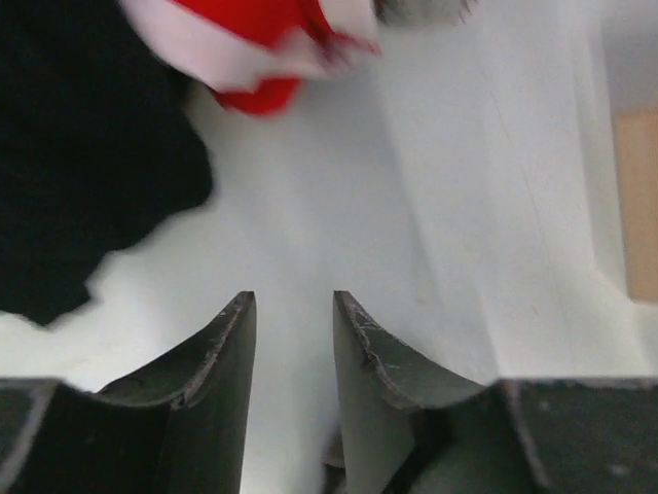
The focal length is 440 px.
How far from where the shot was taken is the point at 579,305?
1.162 feet

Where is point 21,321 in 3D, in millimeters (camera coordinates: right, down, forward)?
(-117, 28, 158)

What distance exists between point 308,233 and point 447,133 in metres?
0.111

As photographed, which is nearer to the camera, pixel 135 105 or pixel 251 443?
pixel 135 105

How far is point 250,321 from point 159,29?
0.099m

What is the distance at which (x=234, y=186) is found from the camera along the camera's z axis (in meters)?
0.200

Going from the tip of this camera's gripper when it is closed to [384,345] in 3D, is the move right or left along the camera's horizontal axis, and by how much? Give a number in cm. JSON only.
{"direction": "right", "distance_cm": 2.4}

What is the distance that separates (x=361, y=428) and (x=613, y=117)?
0.374 metres

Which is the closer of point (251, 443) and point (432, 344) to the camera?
point (251, 443)

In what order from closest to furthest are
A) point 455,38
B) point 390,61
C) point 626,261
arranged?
point 390,61 < point 455,38 < point 626,261

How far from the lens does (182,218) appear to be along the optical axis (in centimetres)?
18.9

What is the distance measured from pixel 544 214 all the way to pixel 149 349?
27.7 centimetres

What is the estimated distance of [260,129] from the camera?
8.08 inches

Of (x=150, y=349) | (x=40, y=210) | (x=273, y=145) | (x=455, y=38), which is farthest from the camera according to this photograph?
(x=455, y=38)

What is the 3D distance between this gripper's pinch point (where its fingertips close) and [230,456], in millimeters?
57

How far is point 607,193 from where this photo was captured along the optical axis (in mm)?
366

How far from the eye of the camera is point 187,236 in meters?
0.190

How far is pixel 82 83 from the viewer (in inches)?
5.27

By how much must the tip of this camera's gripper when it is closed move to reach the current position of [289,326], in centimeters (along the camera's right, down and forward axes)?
(-0.8, 2.1, 7.2)

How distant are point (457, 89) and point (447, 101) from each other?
0.037ft

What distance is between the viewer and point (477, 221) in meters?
0.288

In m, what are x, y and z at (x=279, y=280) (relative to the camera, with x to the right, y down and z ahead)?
(-0.025, 0.016, 0.216)

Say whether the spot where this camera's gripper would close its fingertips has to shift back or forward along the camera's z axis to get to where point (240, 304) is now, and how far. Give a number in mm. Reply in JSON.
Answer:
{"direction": "back", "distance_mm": 20}

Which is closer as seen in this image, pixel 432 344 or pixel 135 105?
pixel 135 105

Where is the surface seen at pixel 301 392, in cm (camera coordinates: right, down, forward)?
(-1.4, 7.4, 22.6)

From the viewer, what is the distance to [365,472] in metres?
0.088

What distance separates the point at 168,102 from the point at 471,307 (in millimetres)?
222
